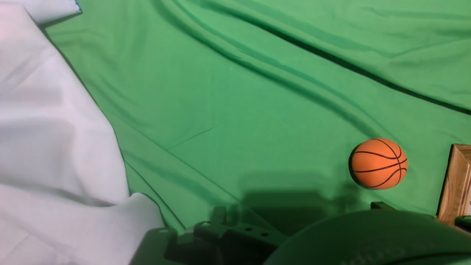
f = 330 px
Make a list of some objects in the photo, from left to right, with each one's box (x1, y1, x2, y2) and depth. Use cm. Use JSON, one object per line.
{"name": "white cloth", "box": [0, 1, 163, 265], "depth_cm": 32.2}
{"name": "orange basketball", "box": [352, 138, 408, 189], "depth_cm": 37.2}
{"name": "wooden frame", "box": [438, 144, 471, 226], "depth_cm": 40.8}

